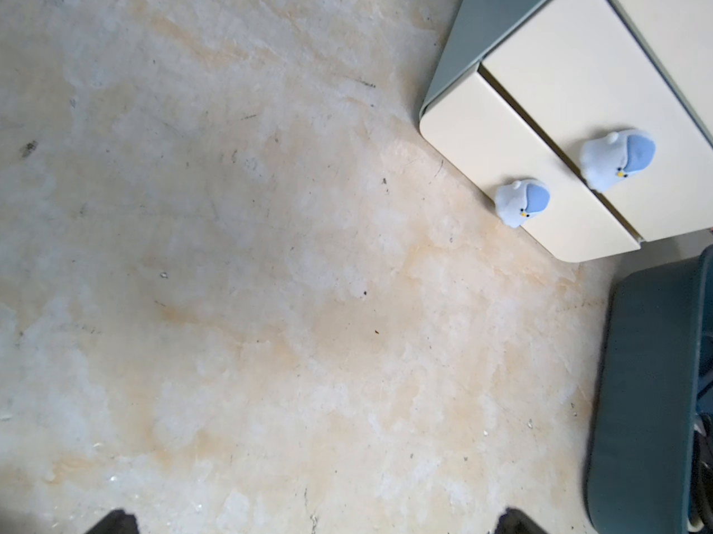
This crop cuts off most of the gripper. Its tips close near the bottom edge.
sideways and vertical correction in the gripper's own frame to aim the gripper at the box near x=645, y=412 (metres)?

right 0.225 / down 0.087

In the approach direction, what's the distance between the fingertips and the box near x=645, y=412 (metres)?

0.142

